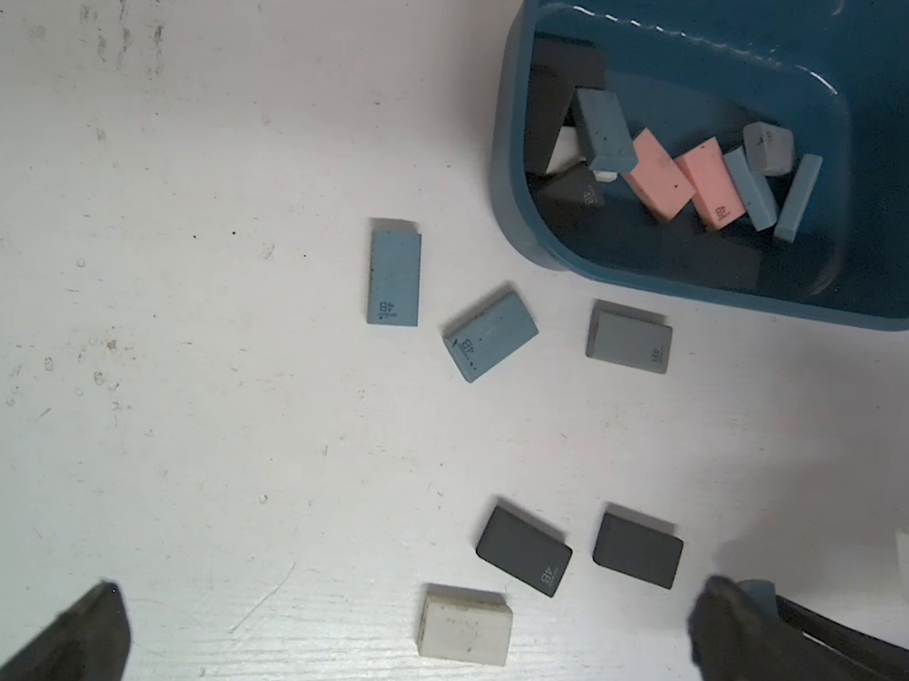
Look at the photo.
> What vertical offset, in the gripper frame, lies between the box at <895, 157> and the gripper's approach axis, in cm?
up 0.6
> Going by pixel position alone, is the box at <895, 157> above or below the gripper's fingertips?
above
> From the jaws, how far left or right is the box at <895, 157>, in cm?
right 26.9
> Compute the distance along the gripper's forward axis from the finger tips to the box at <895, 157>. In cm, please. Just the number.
25.2
